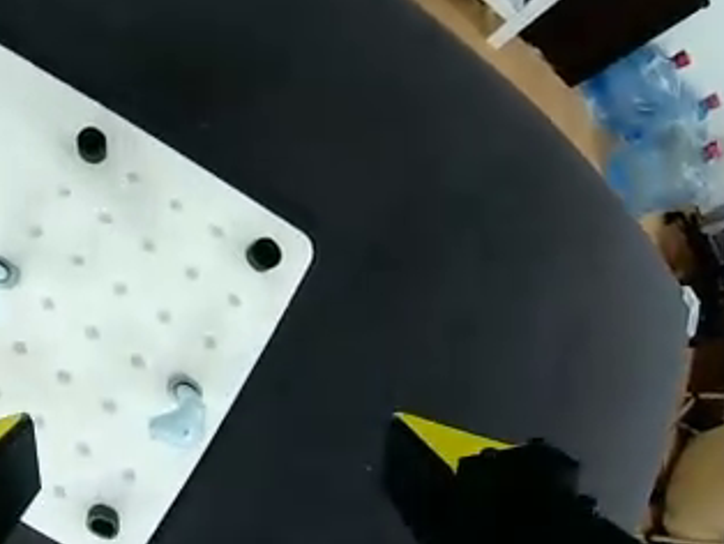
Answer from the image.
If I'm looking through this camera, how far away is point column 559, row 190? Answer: 301 mm
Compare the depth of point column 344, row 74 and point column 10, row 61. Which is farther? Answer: point column 344, row 74
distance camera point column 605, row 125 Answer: 1685 mm
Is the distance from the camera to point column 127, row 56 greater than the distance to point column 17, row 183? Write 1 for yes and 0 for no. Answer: 1
